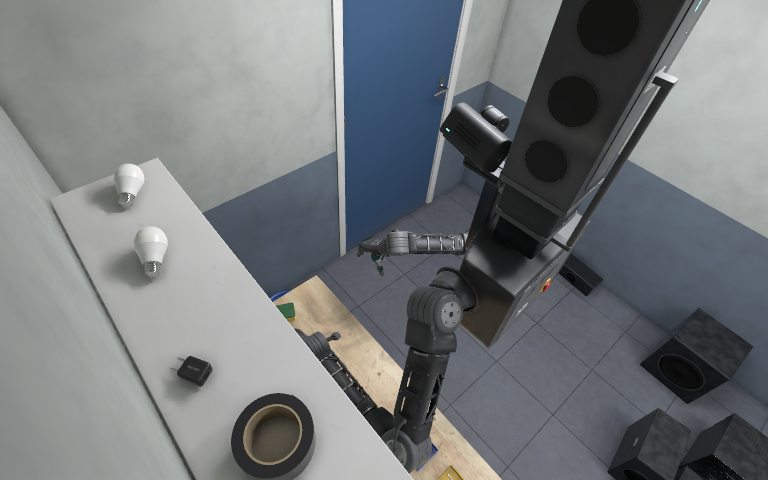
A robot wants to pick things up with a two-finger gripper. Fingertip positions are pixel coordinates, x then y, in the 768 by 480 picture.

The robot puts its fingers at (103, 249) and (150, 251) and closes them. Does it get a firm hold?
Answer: No

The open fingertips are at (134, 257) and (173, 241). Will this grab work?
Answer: Yes

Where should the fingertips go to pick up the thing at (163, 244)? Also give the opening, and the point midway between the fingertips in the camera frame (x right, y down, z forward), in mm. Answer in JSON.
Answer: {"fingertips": [[131, 247], [170, 250]], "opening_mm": 77, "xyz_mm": [-453, 18, 825]}

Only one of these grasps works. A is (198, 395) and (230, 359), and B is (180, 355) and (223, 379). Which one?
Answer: B

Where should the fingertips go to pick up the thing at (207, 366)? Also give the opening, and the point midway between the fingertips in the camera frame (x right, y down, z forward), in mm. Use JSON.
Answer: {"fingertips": [[185, 390], [206, 358]], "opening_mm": 58, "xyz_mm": [-307, 219, 696]}

